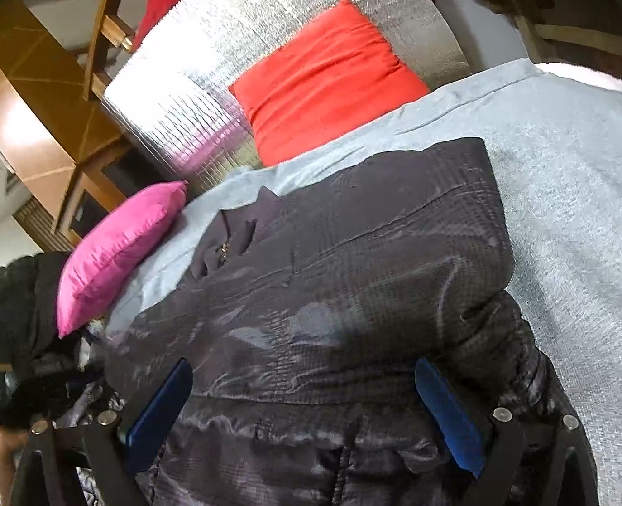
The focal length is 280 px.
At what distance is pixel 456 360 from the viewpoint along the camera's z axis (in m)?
0.096

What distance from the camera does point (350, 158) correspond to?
35.0 centimetres

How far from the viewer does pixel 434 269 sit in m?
0.110

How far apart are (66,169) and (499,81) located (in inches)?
43.26

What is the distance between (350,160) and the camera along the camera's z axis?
34.3 cm

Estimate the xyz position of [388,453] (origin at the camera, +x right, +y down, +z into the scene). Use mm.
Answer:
(31, 76, 84)

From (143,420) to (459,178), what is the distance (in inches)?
6.97

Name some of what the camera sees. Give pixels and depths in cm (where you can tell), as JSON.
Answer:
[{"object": "pink cushion", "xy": [114, 255], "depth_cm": 42.7}, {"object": "red cushion", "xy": [322, 83], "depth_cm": 50.1}, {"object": "silver foil-faced panel", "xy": [215, 47], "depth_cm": 57.3}, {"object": "pale blue-grey sheet", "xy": [568, 192]}, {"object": "dark padded jacket", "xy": [341, 274]}]

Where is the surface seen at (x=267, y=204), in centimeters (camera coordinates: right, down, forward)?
(-5.4, -6.1, 34.5)

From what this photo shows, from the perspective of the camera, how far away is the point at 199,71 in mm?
621

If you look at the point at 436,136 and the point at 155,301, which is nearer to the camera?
the point at 436,136

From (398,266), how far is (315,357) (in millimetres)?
58

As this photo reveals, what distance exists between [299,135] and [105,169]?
0.663 metres

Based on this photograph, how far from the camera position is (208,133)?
75.8 centimetres

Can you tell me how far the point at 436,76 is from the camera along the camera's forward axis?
0.562 m

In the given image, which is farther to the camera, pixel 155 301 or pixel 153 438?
pixel 155 301

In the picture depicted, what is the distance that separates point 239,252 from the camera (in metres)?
0.312

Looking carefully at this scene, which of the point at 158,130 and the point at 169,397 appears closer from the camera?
the point at 169,397
